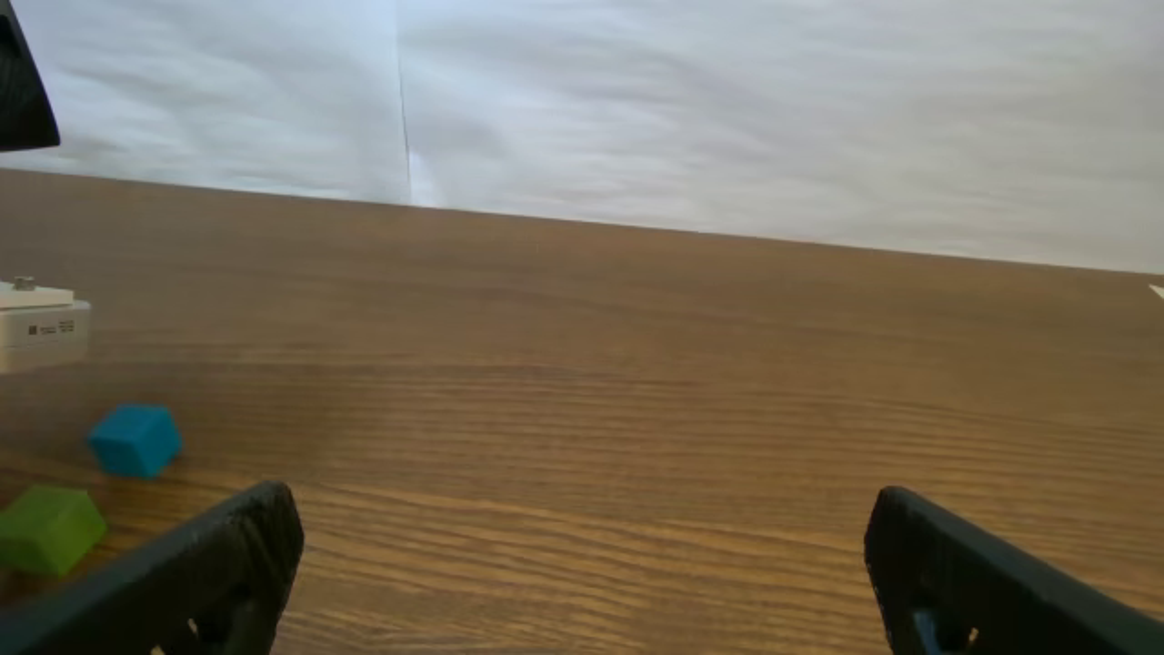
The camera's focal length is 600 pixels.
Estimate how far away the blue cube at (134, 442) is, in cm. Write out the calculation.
Actual size ≈ 3.8 cm
Opposite edges: (134, 404), (134, 477)
Size in the image = 477 − 404 = 73 px
Depth = focal length × actual size / size in the image = 600 × 3.8 / 73 = 31.2 cm
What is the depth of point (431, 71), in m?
0.56
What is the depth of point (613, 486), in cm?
32.8
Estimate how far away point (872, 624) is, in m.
0.27
